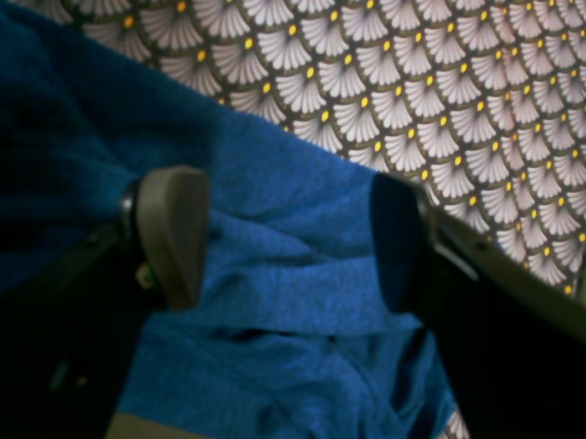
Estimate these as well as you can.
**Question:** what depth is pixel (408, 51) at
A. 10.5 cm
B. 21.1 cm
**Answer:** B

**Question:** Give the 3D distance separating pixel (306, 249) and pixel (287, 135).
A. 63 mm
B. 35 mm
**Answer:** A

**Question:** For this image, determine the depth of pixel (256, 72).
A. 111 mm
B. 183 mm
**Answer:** B

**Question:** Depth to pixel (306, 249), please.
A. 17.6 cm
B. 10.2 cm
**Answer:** A

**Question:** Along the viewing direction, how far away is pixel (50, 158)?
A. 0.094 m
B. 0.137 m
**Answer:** B

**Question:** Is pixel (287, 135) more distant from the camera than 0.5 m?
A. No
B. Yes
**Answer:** A

